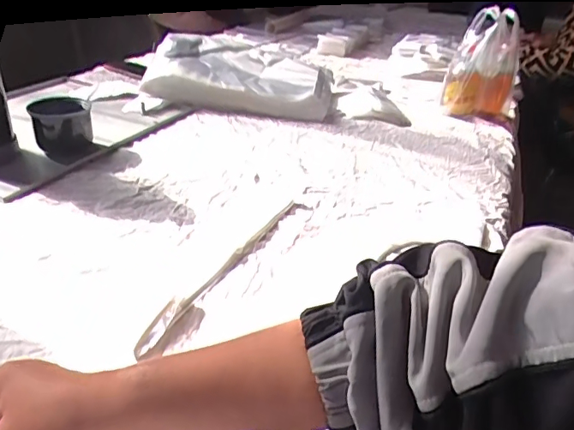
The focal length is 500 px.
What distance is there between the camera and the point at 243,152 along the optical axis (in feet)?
2.698

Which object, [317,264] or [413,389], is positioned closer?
[413,389]

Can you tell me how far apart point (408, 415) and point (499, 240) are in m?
0.444

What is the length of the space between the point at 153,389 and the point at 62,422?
0.058 meters

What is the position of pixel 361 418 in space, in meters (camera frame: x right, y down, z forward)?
(0.041, 0.110, 0.270)

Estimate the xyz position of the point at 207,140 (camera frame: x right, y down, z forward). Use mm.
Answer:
(-138, -129, 865)

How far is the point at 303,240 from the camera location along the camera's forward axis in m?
0.619

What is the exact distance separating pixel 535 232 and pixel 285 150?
0.618 meters

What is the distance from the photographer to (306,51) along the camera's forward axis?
1.582m

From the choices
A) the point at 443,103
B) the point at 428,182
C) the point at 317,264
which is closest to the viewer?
the point at 317,264

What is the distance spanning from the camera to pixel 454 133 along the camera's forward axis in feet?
3.198

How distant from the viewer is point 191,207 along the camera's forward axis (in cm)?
66.4

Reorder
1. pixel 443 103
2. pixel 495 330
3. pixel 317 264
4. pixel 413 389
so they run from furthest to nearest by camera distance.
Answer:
pixel 443 103, pixel 317 264, pixel 413 389, pixel 495 330

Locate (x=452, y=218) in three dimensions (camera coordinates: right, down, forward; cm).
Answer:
(23.3, 0.5, 69.9)

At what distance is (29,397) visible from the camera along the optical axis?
12.04 inches

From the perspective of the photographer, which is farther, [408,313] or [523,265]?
[408,313]

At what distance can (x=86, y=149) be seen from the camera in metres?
0.813

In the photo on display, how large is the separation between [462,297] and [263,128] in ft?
2.386

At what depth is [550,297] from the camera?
22.9 centimetres

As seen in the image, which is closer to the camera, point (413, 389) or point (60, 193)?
point (413, 389)

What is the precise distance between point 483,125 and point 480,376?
2.854 ft

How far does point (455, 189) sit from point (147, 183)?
0.460 m

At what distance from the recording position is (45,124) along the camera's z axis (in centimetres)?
76.4
